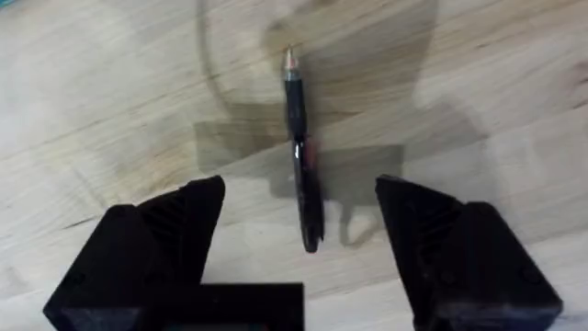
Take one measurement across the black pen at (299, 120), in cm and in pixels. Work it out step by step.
Physical size ≈ 14.2 cm
Edge pixels: (290, 48), (316, 250)
Apparent size = √((316 - 290)² + (250 - 48)²) = 204 px
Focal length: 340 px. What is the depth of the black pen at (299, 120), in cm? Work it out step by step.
Depth = focal length × physical size / apparent size = 340 × 14.2 / 204 = 23.7 cm
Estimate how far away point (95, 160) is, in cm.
24.4
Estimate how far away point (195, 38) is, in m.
0.201
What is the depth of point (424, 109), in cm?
20.5
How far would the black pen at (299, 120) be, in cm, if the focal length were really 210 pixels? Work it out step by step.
Depth = focal length × physical size / apparent size = 210 × 14.2 / 204 = 14.6 cm
